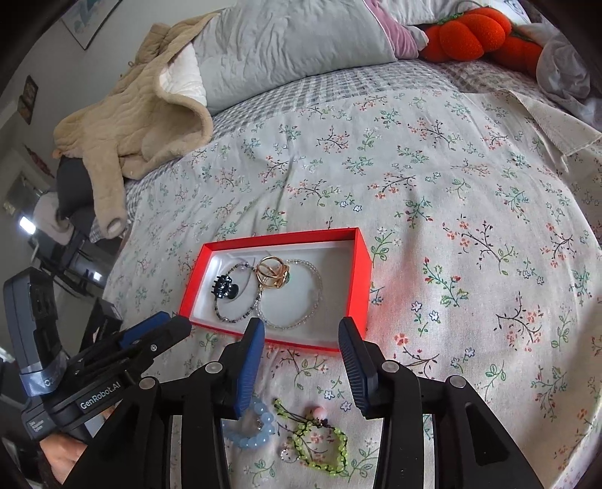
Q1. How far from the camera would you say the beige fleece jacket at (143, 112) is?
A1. Roughly 61.7 cm from the viewpoint.

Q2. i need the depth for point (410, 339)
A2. Roughly 16.9 cm.

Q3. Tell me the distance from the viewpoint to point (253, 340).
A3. 9.8 cm.

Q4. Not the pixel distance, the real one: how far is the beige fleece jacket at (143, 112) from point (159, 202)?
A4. Straight line: 51.1 cm.

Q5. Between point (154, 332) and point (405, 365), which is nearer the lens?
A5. Point (154, 332) sits closer.

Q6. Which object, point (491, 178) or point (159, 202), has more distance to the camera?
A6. Point (159, 202) is more distant.

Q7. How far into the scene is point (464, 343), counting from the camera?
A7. Its depth is about 14.9 cm.

